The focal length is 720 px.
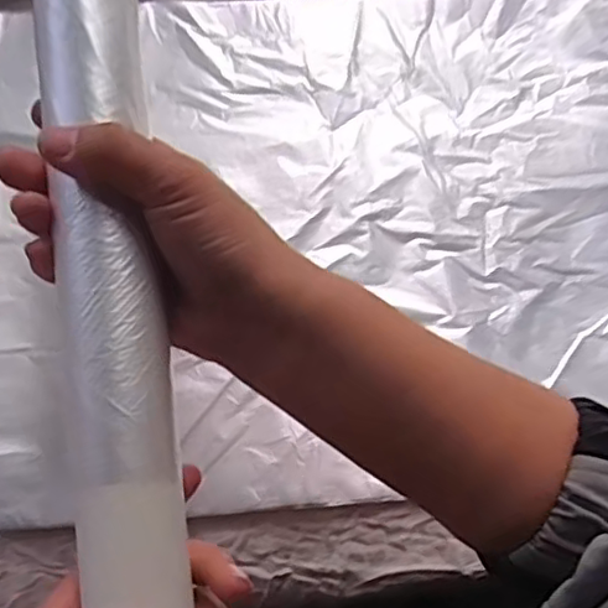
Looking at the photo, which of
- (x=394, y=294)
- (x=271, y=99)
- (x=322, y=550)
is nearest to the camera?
(x=322, y=550)

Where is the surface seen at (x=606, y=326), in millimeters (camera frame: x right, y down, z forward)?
(169, 16, 420)

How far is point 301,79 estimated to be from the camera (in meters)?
0.459

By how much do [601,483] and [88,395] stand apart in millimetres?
191

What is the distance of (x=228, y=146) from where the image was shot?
440 millimetres

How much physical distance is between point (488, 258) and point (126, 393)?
25.2cm

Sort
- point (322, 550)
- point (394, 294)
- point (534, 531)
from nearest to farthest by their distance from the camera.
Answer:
point (534, 531) → point (322, 550) → point (394, 294)

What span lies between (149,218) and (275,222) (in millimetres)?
162

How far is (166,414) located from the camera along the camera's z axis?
0.839ft

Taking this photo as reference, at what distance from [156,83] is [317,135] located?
10.1 cm

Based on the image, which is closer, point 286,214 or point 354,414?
point 354,414

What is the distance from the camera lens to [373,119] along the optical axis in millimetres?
455

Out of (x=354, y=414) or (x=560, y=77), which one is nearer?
(x=354, y=414)

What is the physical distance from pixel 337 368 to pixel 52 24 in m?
0.172

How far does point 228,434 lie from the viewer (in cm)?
37.3

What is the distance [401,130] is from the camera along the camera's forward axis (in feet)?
1.489

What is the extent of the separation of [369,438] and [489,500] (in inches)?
2.03

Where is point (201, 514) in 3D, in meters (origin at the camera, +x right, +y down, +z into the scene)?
(-0.054, 0.110, 0.357)

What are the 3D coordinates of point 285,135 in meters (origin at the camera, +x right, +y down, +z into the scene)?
(-0.012, -0.095, 0.446)

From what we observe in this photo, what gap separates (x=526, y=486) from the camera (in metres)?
0.269

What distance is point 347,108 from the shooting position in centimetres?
45.5

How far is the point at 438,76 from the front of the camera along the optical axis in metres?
0.470

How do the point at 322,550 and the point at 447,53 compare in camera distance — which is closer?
the point at 322,550
